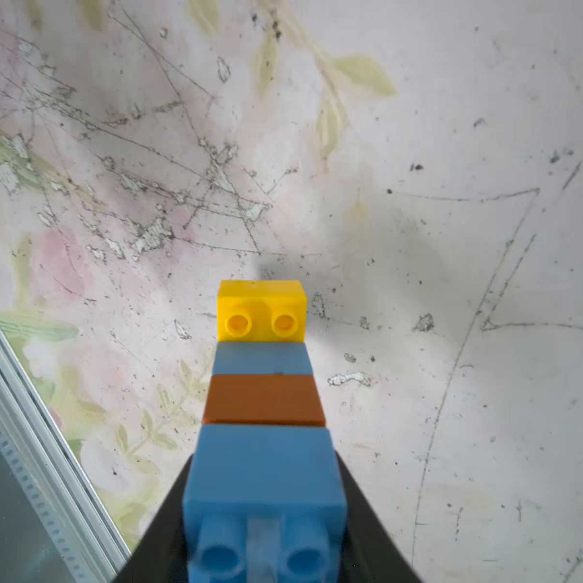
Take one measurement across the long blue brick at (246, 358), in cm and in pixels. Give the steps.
Physical size ≈ 3.1 cm
Opposite edges: (214, 358), (308, 358)
Size in pixels = 308 − 214 = 94 px
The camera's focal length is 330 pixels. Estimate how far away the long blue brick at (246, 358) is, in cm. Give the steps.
Depth = focal length × physical size / size in pixels = 330 × 3.1 / 94 = 10.9 cm
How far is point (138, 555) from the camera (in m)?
0.062
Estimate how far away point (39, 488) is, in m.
0.360
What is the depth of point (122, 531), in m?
0.318
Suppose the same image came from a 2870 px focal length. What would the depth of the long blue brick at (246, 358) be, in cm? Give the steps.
Depth = focal length × physical size / size in pixels = 2870 × 3.1 / 94 = 94.6 cm
